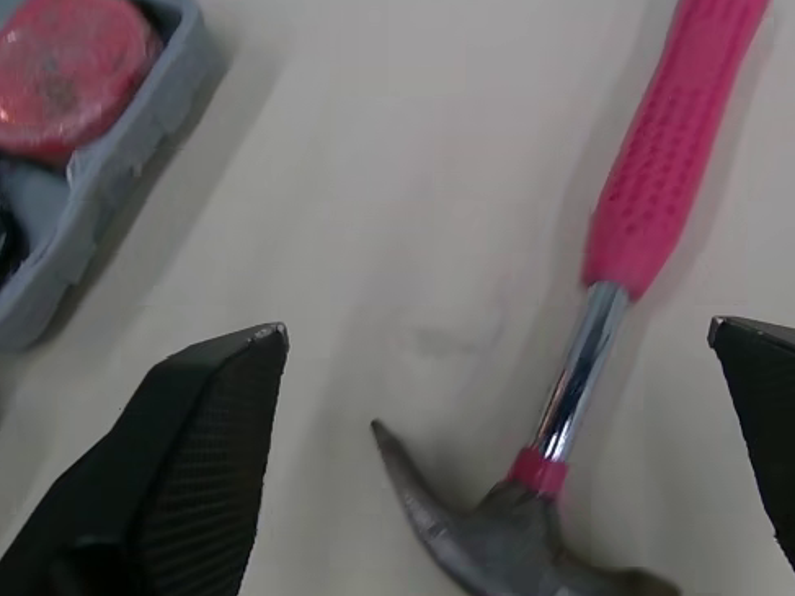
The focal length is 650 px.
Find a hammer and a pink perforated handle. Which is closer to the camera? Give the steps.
Hammer: at (505, 552), depth ≈ 12.7 cm
Pink perforated handle: at (650, 190), depth ≈ 15.8 cm
Depths: 12.7 < 15.8
Closer: hammer
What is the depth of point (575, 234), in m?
0.167
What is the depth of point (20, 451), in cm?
16.3
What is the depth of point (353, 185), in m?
0.183
